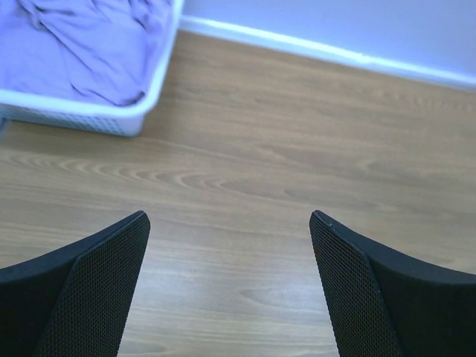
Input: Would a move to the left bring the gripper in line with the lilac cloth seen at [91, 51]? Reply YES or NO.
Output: YES
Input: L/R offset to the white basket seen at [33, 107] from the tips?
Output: Left: 0.219 m
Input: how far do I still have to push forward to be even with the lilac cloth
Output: 0.314 m
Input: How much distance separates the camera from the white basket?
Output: 0.315 m
